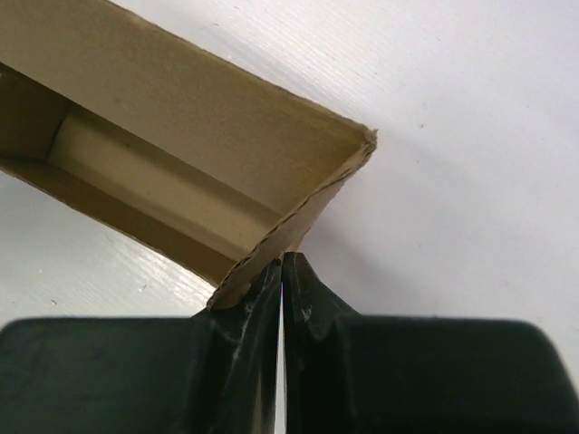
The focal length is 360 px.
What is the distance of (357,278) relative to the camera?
23.8 cm

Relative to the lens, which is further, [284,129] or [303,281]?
[284,129]

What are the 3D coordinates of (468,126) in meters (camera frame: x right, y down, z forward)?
(0.118, -0.060, 0.236)

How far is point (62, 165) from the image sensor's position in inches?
9.16

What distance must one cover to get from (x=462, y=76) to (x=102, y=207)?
0.795 ft

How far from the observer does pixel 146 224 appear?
218 millimetres

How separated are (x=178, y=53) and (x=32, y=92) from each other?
0.414 feet

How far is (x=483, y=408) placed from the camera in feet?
0.10

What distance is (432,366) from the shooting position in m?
0.03

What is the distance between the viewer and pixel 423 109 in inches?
9.26

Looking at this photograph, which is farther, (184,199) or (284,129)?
(184,199)

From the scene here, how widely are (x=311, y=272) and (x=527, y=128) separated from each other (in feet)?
0.69

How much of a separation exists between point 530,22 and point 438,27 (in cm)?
6.1

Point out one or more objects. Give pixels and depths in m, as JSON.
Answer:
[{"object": "paper box", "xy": [181, 100], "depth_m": 0.131}]

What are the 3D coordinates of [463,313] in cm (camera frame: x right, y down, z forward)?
(11.7, 6.5, 24.0)

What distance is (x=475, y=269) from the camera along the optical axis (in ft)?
0.79

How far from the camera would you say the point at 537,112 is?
0.776 ft

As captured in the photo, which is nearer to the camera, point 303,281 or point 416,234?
point 303,281
